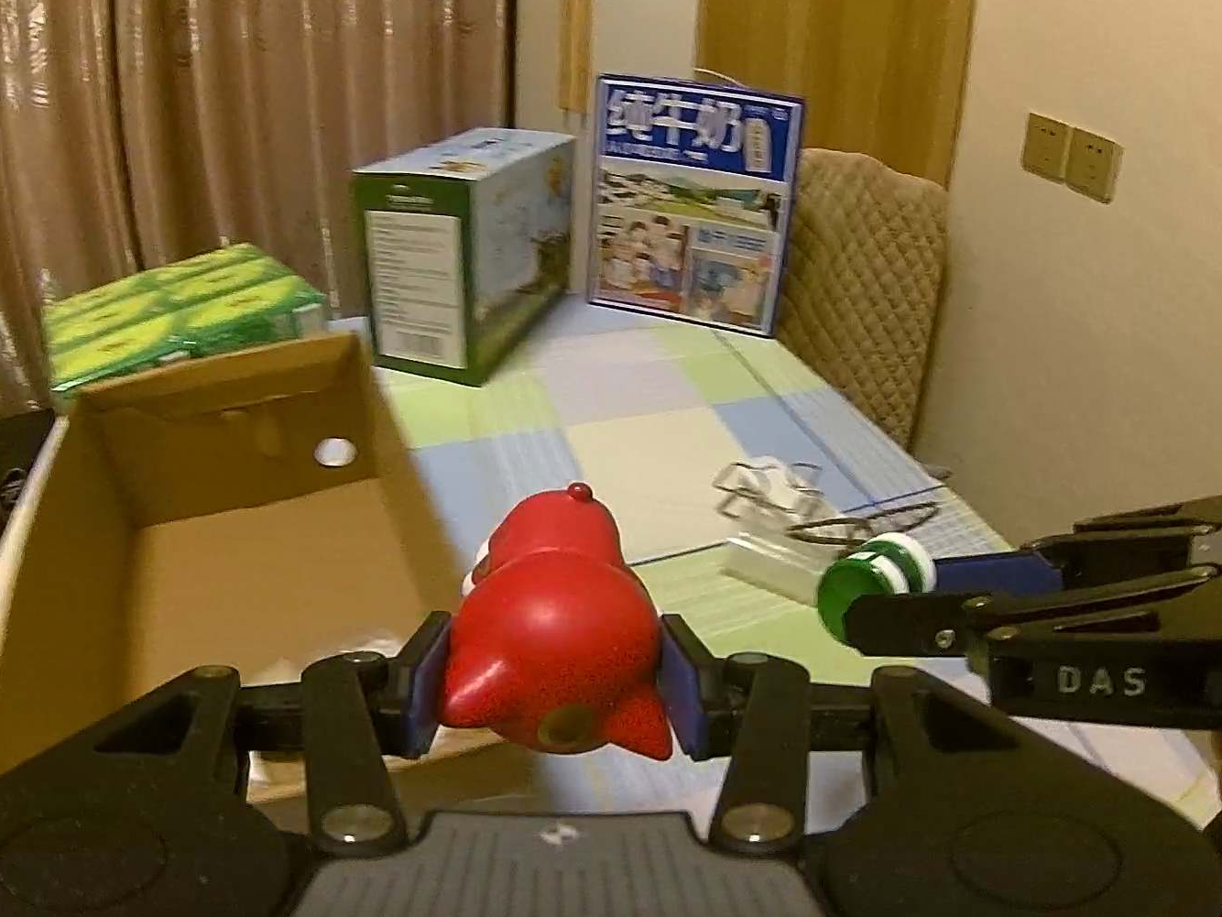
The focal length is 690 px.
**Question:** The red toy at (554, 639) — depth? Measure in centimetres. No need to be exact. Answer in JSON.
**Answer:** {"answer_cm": 12}

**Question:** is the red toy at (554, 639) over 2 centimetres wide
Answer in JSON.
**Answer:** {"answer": true}

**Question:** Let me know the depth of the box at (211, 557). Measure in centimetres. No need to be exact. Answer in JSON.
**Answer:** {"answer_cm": 44}

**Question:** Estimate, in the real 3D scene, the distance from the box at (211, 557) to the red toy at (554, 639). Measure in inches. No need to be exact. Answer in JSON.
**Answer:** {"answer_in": 16}

